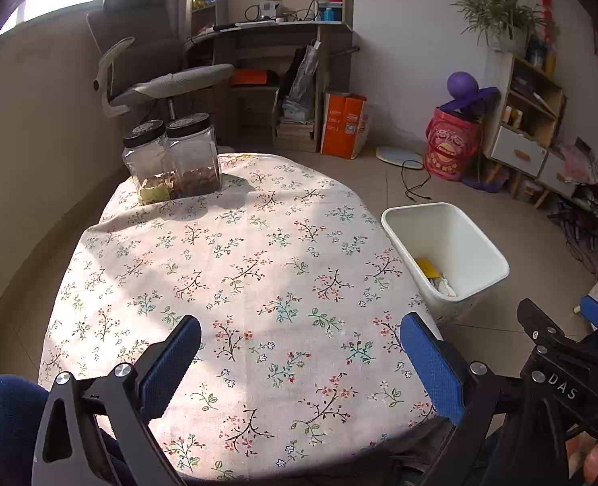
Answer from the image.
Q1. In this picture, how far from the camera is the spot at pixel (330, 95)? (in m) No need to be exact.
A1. 1.04 metres.

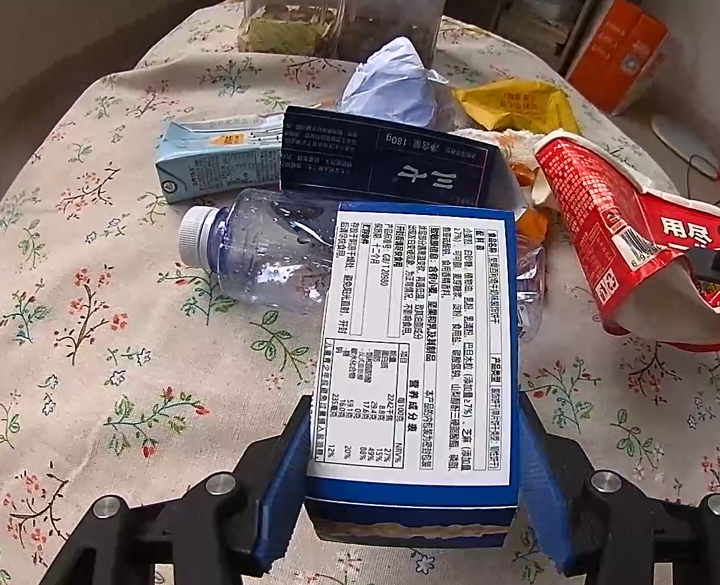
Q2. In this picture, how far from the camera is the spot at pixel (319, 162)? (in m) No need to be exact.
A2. 0.20 metres.

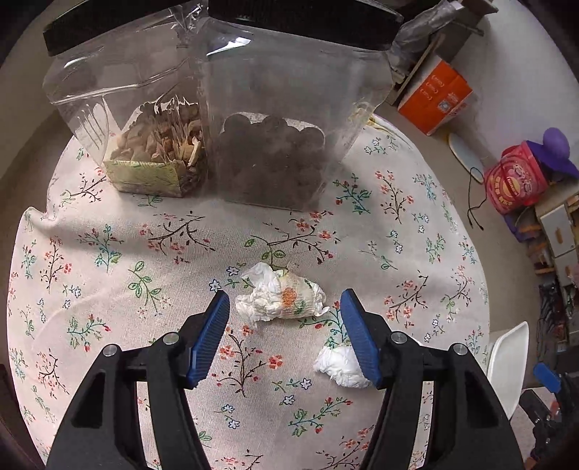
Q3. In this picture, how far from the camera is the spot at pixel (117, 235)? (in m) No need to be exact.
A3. 0.13 metres.

